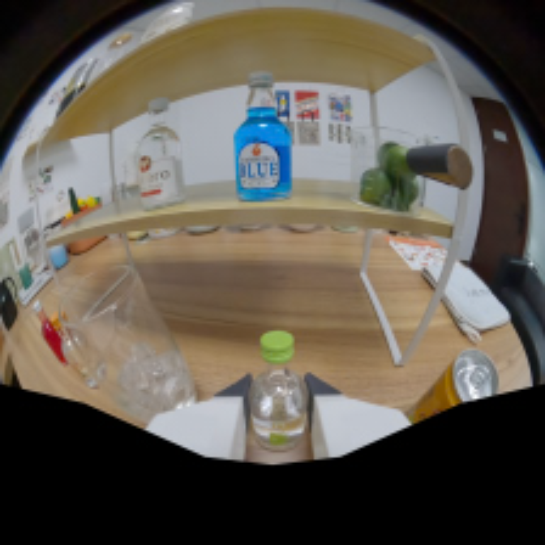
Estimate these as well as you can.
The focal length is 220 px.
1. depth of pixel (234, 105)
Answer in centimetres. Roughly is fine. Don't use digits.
one hundred forty-five centimetres
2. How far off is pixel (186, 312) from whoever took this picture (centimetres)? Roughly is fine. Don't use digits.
twenty-eight centimetres
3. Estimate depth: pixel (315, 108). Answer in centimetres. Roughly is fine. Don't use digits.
one hundred forty-one centimetres
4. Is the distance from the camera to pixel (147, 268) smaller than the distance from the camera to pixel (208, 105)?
yes
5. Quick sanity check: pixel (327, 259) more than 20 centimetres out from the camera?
yes
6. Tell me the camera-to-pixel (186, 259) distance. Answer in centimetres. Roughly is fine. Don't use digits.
forty-three centimetres
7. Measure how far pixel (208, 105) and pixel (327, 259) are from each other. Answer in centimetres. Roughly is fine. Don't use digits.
two hundred one centimetres
